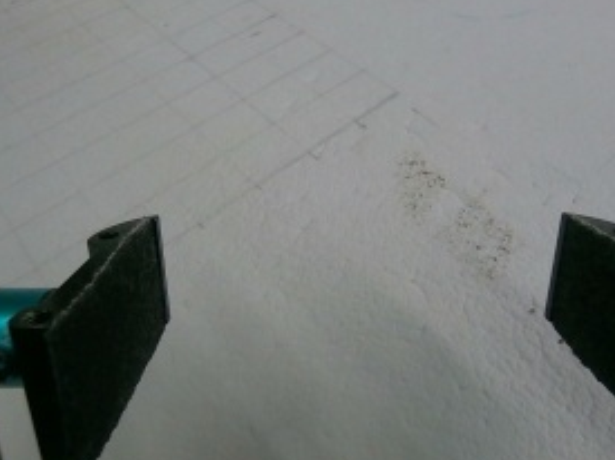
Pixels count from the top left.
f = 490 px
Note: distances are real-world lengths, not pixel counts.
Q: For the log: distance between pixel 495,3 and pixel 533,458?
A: About 0.202 m, straight-line.
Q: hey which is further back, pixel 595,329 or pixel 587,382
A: Pixel 587,382.
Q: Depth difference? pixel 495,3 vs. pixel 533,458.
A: by 0.113 m
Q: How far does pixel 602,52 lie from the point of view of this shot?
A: I'd say 0.205 m.
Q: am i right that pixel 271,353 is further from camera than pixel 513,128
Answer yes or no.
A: no
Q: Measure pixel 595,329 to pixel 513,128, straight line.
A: Just about 0.112 m.
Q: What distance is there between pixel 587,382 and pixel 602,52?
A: I'd say 0.150 m.
